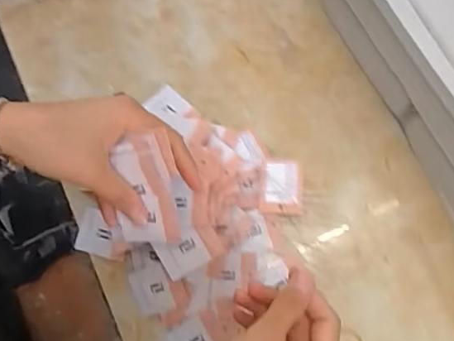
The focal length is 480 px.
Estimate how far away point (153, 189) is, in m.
0.34
